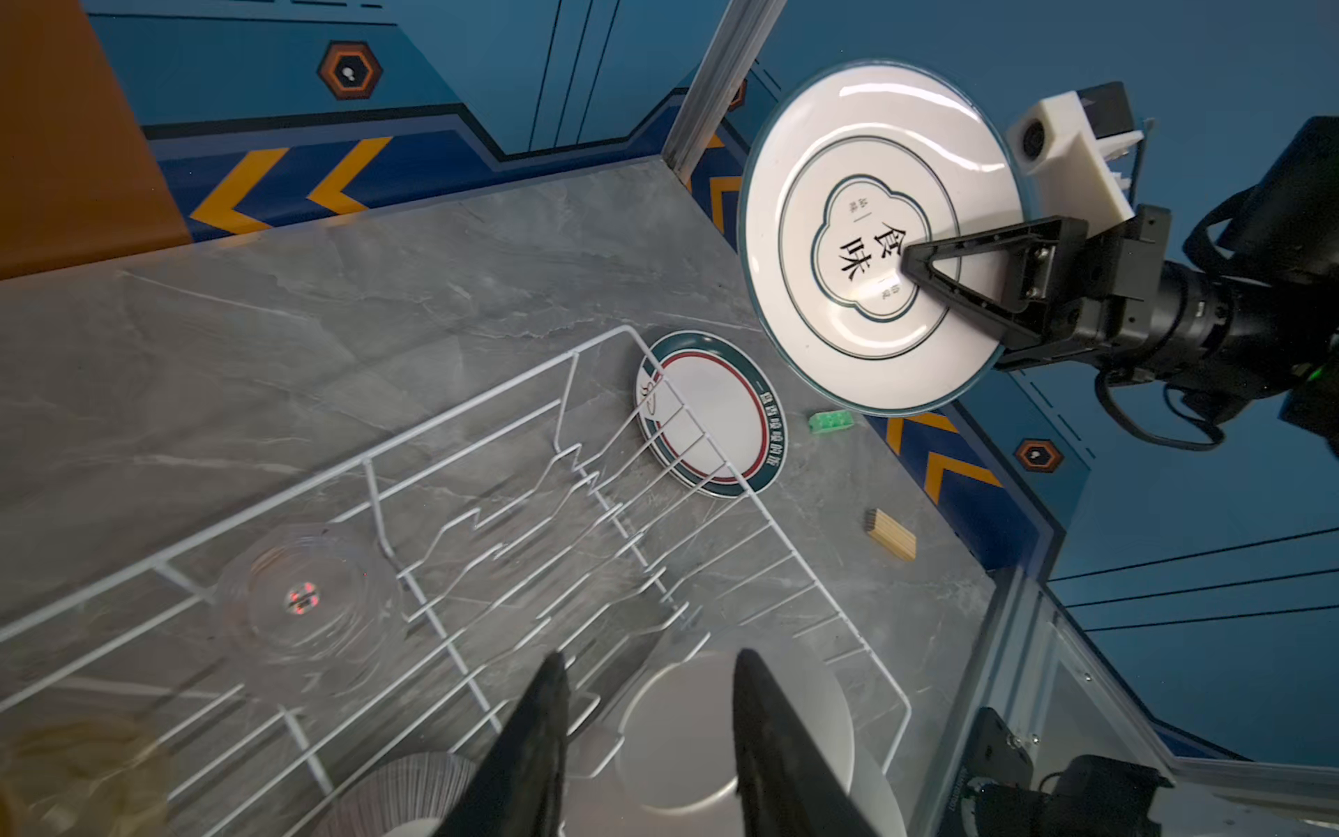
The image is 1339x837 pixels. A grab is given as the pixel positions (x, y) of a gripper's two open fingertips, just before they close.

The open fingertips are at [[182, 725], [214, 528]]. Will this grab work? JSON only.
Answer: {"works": false, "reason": "slips"}

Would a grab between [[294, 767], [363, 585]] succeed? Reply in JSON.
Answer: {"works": false, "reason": "finger_hits_object"}

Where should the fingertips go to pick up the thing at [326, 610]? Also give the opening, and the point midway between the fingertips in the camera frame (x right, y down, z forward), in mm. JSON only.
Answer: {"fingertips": [[225, 700], [391, 539]], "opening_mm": 89, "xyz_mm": [-170, 95, 238]}

